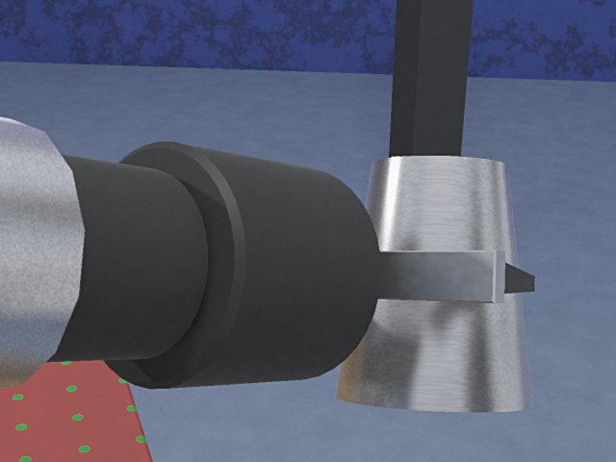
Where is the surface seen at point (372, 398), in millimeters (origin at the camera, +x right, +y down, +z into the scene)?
(22, 56, 335)

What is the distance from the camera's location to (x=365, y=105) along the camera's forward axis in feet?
10.570

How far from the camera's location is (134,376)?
10.12 inches

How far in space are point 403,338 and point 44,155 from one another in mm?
161

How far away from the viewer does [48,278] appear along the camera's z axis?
19.8 cm

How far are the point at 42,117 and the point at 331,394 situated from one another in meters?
1.709

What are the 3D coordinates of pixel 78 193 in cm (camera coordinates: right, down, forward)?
(-4.9, -0.8, 21.5)

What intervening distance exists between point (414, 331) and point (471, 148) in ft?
8.450

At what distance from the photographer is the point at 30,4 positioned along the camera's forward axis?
355.4 cm

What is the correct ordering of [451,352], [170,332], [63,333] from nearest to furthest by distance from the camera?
[63,333] → [170,332] → [451,352]

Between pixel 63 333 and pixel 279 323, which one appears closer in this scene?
pixel 63 333

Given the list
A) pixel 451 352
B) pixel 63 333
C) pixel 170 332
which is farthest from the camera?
pixel 451 352

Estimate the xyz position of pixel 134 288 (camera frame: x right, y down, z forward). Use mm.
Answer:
(-38, 13, 223)

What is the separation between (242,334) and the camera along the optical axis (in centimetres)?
24.4

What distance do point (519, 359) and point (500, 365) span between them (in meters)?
0.011

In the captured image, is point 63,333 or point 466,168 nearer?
point 63,333

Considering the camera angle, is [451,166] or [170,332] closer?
[170,332]

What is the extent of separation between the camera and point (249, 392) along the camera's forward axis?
1.714 meters

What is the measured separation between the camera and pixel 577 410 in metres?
1.677

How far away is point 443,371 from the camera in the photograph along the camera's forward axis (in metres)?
0.328

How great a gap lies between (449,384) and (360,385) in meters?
0.031

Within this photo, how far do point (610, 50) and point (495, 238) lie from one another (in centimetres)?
333.4

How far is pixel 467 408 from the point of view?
32.7 cm
